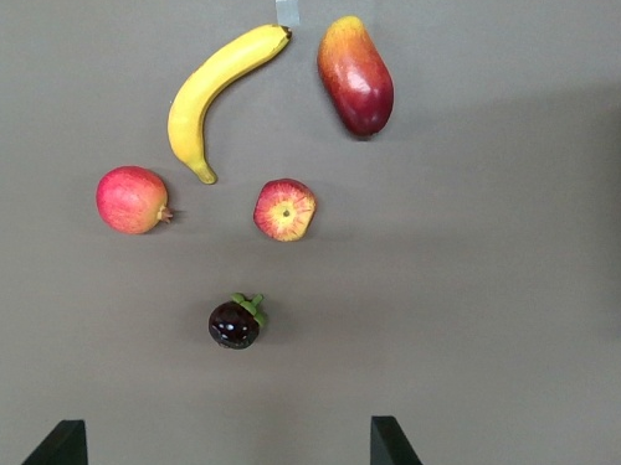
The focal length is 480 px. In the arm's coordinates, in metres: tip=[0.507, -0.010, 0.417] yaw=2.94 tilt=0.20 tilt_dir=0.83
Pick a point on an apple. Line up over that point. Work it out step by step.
Apple: pixel (285, 211)
Going straight down, the gripper lands at: (287, 217)
Error right in the picture ≈ -0.003 m
Error up in the picture ≈ 0.005 m
Picture right, in the arm's axes = (cos(yaw), sin(yaw)) = (cos(2.94), sin(2.94)) = (-0.980, 0.200)
Picture up, in the arm's axes = (-sin(yaw), cos(yaw)) = (-0.200, -0.980)
Move = error right × picture right + error up × picture up = -0.003 × (-0.980, 0.200) + 0.005 × (-0.200, -0.980) = (0.002, -0.005) m
Target = tip + move = (0.507, -0.010) + (0.002, -0.005) = (0.509, -0.015) m
Length of the move = √(0.002² + (-0.005)²) = 0.005 m
Lined up to begin with (within 0.02 m)? 0.005 < 0.02, so yes
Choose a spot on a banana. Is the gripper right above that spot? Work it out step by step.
Banana: pixel (253, 48)
Going straight down, the gripper lands at: (287, 217)
Error right in the picture ≈ -0.035 m
Error up in the picture ≈ 0.171 m
Picture right, in the arm's axes = (cos(yaw), sin(yaw)) = (cos(2.94), sin(2.94)) = (-0.980, 0.200)
Picture up, in the arm's axes = (-sin(yaw), cos(yaw)) = (-0.200, -0.980)
Move = error right × picture right + error up × picture up = -0.035 × (-0.980, 0.200) + 0.171 × (-0.200, -0.980) = (0.000, -0.175) m
Target = tip + move = (0.507, -0.010) + (0.000, -0.175) = (0.507, -0.185) m
Length of the move = √(0.000² + (-0.175)²) = 0.175 m
Lined up (within 0.02 m)? 0.175 ≥ 0.02, so no
